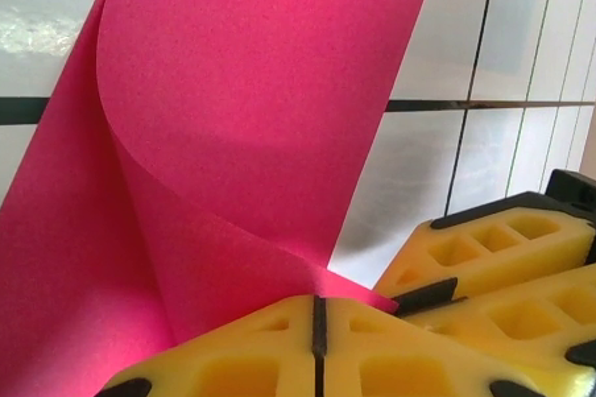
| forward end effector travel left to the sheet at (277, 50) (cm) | 4.3 |
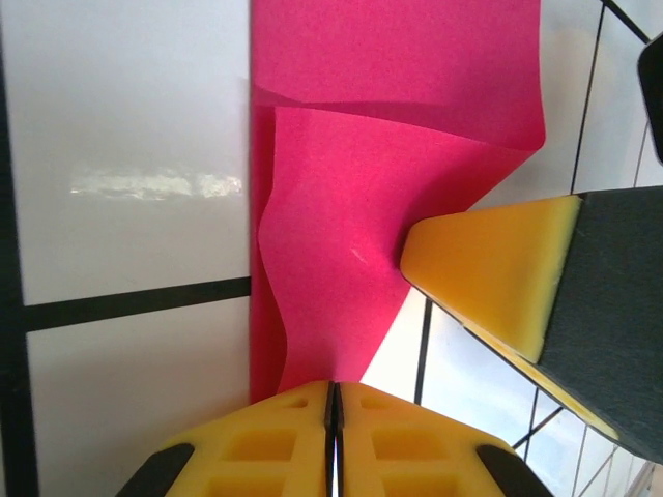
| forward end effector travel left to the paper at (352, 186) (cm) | 2.0 |
